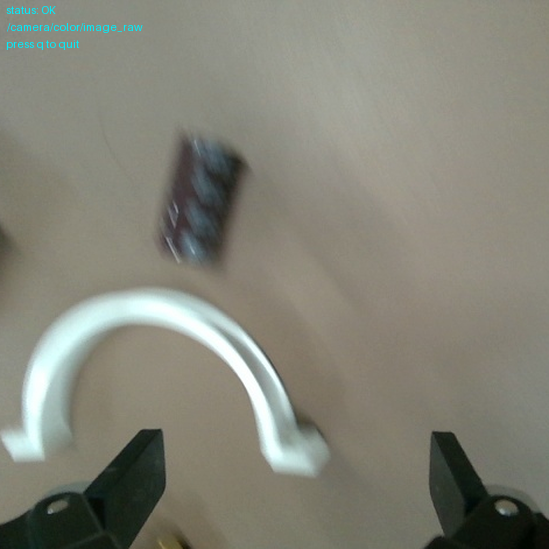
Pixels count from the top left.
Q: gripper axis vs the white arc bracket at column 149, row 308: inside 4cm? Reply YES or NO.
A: NO
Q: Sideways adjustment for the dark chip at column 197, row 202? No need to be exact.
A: My estimate is 5cm left.
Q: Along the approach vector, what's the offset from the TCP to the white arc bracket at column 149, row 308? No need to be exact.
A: About 10cm.
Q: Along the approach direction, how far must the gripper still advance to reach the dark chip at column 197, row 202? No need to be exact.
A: 7cm in the pointing direction.
